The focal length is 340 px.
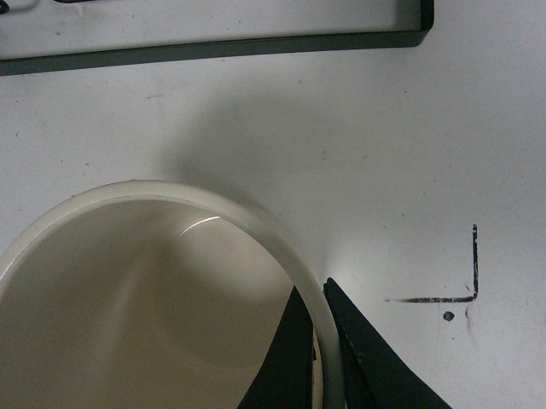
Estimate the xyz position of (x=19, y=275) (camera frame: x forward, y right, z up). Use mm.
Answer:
(81, -62, -16)

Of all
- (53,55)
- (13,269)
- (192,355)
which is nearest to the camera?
(13,269)

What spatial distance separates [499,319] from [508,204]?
54 mm

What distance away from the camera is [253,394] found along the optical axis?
0.060 meters

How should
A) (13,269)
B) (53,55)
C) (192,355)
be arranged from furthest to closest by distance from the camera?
1. (53,55)
2. (192,355)
3. (13,269)

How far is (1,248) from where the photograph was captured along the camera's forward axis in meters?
0.179

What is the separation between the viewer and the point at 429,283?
0.522 feet

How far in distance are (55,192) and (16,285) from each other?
110 millimetres

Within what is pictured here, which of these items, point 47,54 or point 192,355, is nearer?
point 192,355

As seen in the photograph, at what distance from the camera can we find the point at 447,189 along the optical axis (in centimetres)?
15.9

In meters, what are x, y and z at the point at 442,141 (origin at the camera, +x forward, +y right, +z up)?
(0.159, 0.079, 0.031)

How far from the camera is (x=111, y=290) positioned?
0.419 feet

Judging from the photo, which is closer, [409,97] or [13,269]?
[13,269]

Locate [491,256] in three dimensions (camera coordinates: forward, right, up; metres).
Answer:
(0.157, 0.102, -0.022)

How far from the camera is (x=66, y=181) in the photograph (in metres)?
0.175

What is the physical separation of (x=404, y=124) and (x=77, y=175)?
166 mm

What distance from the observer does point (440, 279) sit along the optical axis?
0.520ft

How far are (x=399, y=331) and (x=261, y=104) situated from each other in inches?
5.04

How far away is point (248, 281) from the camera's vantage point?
156 mm

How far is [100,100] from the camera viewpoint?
0.174m

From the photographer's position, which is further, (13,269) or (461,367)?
(461,367)

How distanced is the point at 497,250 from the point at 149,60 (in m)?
0.192

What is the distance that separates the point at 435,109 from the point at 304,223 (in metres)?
0.082
